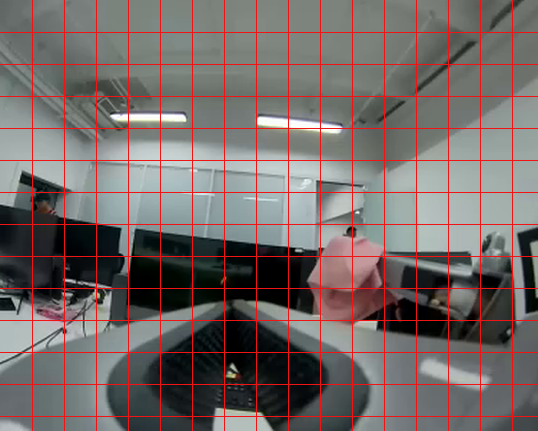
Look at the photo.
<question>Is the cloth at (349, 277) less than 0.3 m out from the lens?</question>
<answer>Yep</answer>
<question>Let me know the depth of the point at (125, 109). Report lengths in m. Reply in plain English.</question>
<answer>It's about 2.82 m away.</answer>
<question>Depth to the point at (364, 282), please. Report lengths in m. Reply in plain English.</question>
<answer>Somewhere near 0.19 m.</answer>
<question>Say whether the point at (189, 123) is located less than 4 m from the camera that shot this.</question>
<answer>Yep</answer>
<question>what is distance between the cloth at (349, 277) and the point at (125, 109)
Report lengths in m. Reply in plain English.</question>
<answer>I'd say 4.02 m.</answer>
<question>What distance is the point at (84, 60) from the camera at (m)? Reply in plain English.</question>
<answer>That's 1.89 m.</answer>
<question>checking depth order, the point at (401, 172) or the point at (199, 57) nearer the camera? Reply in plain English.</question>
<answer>It looks like the point at (199, 57) is nearer.</answer>
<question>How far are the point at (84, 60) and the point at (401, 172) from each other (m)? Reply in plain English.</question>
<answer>Roughly 4.91 m in a straight line.</answer>
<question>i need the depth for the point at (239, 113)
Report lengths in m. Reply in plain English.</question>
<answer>The depth is 3.44 m.</answer>
